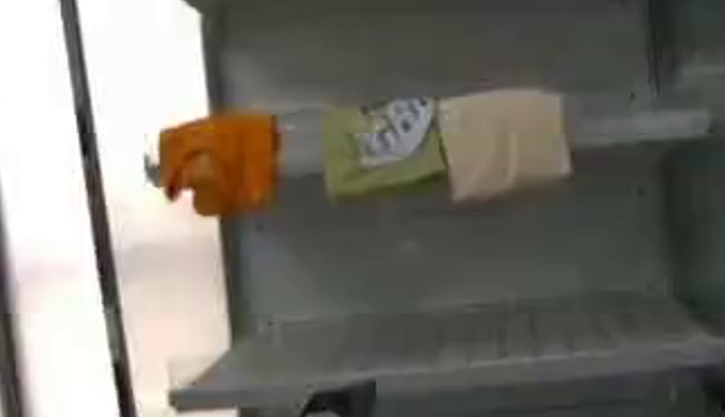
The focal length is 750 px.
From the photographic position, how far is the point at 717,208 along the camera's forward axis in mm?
1135

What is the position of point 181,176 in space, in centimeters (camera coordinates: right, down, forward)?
(-27.4, -4.7, 124.4)

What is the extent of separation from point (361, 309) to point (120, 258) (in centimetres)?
67.1

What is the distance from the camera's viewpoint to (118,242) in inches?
76.15

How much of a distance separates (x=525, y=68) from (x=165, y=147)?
720 mm

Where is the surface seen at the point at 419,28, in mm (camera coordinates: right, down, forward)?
(124, -370, 1561)

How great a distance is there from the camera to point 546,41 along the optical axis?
151.3 cm

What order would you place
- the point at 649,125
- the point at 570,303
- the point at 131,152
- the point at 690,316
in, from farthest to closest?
the point at 131,152, the point at 570,303, the point at 690,316, the point at 649,125

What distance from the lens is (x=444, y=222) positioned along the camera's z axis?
1.545 meters

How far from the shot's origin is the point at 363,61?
5.217 ft

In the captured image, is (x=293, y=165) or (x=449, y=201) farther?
(x=449, y=201)

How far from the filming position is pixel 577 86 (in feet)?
4.951

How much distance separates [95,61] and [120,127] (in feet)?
0.529

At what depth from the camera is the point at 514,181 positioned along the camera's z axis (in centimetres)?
113.9

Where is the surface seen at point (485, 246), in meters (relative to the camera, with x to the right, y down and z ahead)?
(0.257, 0.080, 1.532)

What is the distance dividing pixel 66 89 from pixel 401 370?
47.36 inches

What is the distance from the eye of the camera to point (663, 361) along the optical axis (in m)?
1.111

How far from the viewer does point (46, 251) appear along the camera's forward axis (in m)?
2.000

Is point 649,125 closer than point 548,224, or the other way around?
point 649,125

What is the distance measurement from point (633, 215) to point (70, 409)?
57.73 inches

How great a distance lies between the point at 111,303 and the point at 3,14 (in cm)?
112.0

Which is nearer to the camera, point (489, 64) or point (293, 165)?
point (293, 165)

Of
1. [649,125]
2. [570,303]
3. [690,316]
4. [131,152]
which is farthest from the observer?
[131,152]
